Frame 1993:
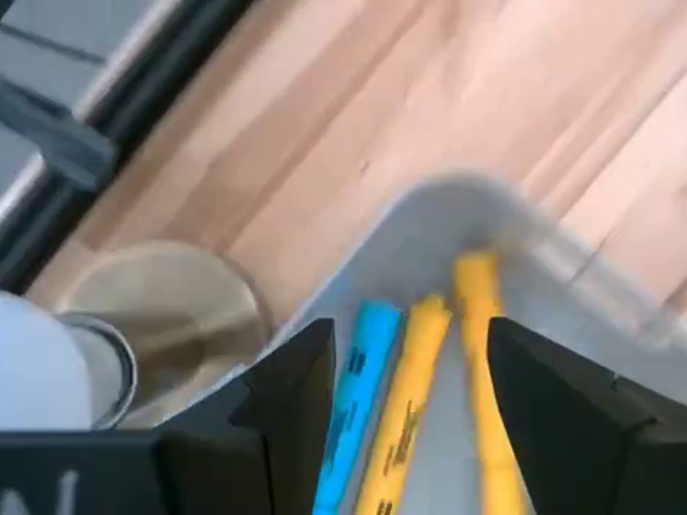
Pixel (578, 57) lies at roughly 208 mm from the camera.
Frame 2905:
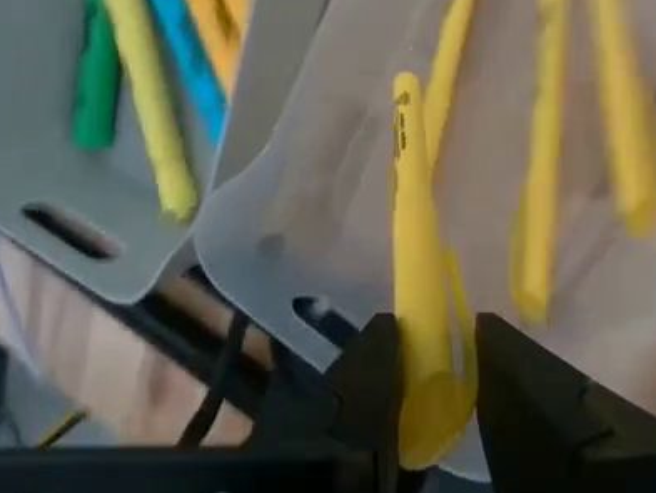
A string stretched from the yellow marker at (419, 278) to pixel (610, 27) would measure 144 mm.
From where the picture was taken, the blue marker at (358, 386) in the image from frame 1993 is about 205 mm away.
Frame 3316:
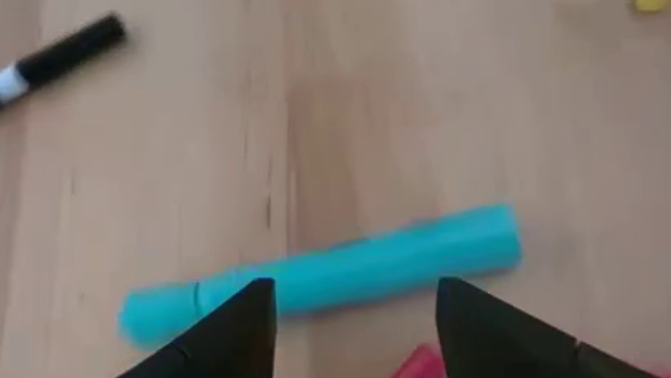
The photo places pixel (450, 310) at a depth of 99 mm.
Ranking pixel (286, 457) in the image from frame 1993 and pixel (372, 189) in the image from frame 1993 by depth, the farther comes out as pixel (372, 189) in the image from frame 1993.
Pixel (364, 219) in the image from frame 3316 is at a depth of 166 mm.
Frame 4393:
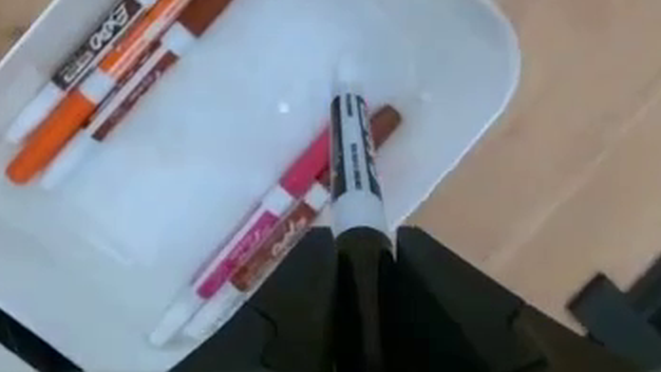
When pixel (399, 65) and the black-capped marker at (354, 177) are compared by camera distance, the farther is pixel (399, 65).
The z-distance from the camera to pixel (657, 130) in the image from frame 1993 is 203 mm.
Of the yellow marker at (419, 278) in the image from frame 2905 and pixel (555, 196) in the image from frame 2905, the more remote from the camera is pixel (555, 196) in the image from frame 2905.
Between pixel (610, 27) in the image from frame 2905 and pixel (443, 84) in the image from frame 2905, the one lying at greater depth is pixel (443, 84) in the image from frame 2905.
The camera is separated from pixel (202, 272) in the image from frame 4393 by 277 mm.
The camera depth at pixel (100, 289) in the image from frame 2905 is 239 mm.
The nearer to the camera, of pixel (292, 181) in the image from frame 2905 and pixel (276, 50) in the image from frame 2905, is pixel (276, 50) in the image from frame 2905.
